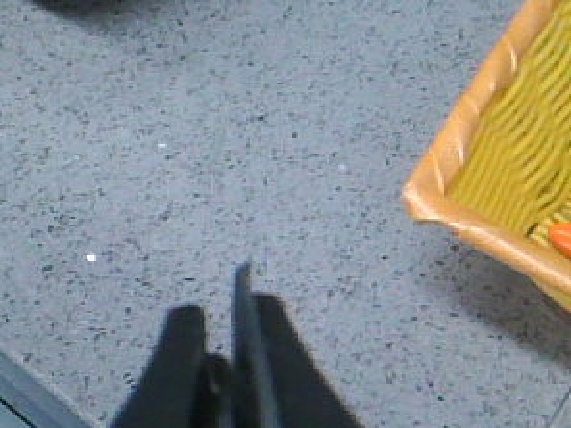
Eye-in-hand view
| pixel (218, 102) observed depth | 0.432 meters |
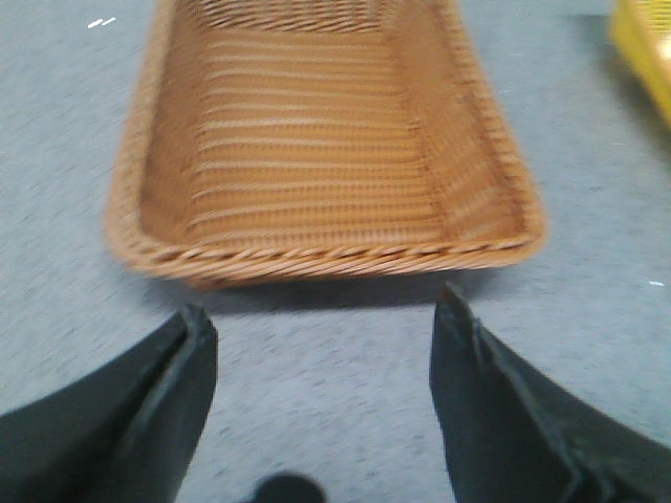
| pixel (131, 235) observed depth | 0.254 meters |
